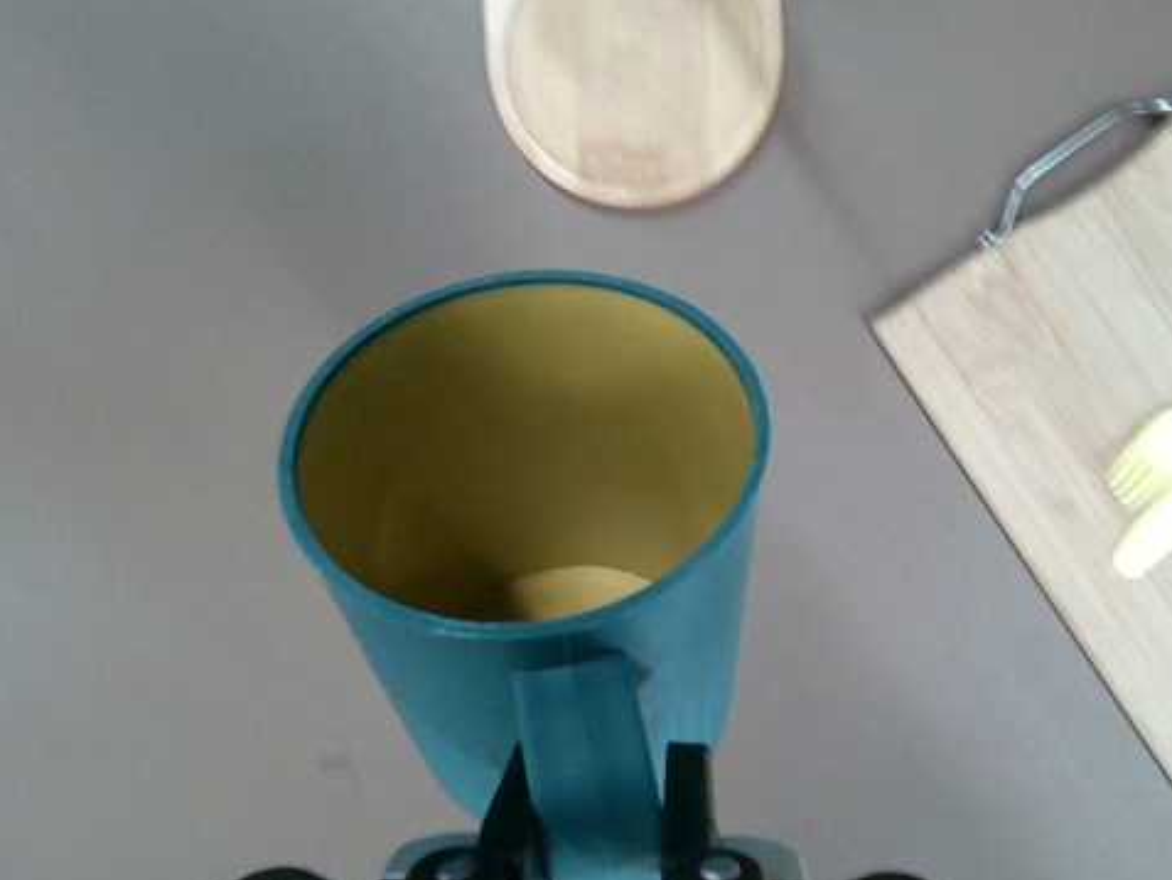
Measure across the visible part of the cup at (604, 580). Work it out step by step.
True size ≈ 7.0 cm
Opposite edges: (393, 702), (755, 494)
Apparent size = √((755 − 393)² + (702 − 494)²) = 418 px
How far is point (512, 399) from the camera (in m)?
0.196
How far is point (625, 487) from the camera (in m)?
0.211
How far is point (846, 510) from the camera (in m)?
0.474
